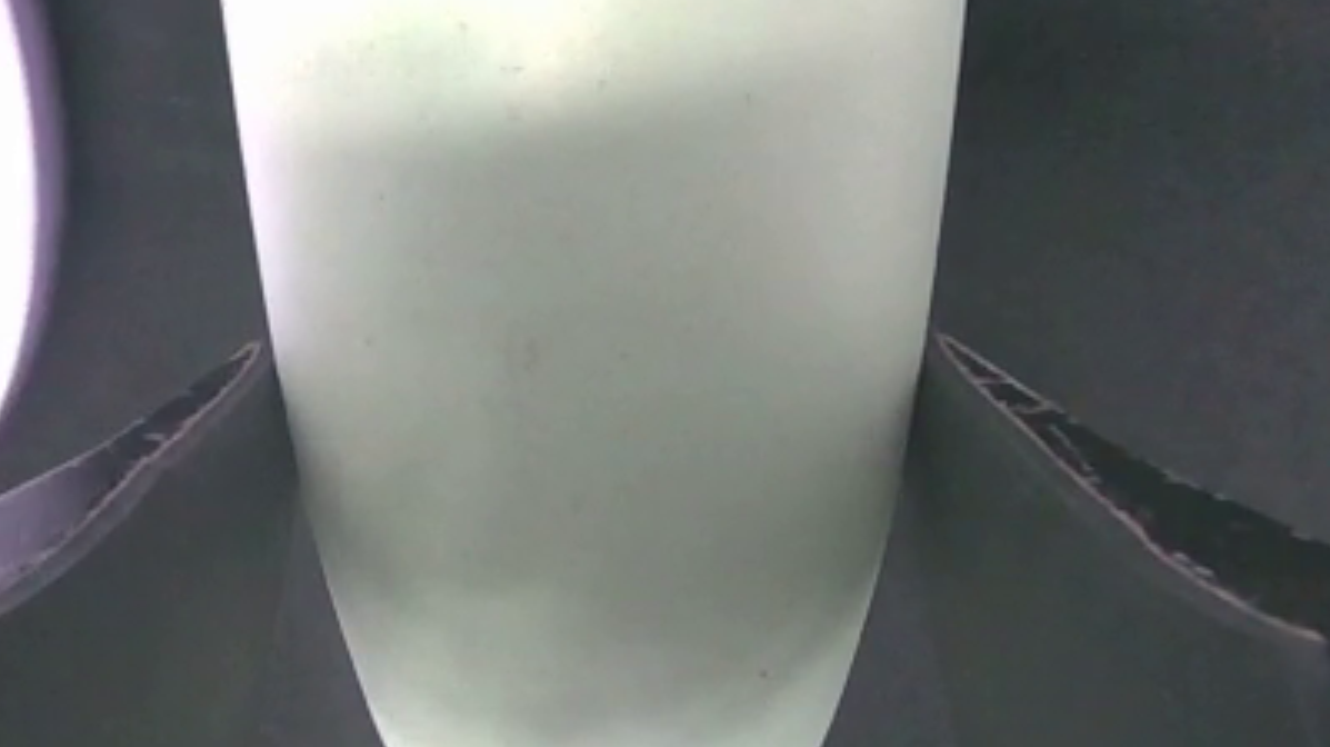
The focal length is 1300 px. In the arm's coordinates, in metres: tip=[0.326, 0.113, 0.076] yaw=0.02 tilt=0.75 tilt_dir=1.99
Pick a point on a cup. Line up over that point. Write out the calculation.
Cup: at (595, 15)
Spot straight below the gripper: (598, 371)
Error right in the picture ≈ 0.016 m
Error up in the picture ≈ 0.043 m
Picture right, in the arm's axes = (cos(yaw), sin(yaw)) = (cos(0.02), sin(0.02)) = (1.000, 0.020)
Picture up, in the arm's axes = (-sin(yaw), cos(yaw)) = (-0.020, 1.000)
Move = error right · picture right + error up · picture up = 0.016 · (1.000, 0.020) + 0.043 · (-0.020, 1.000) = (0.015, 0.043) m
Goal = tip + move = (0.326, 0.113) + (0.015, 0.043) = (0.341, 0.156) m
Length of the move = √(0.015² + 0.043²) = 0.046 m
Already lined up (within 0.02 m)? 0.046 ≥ 0.02, so no
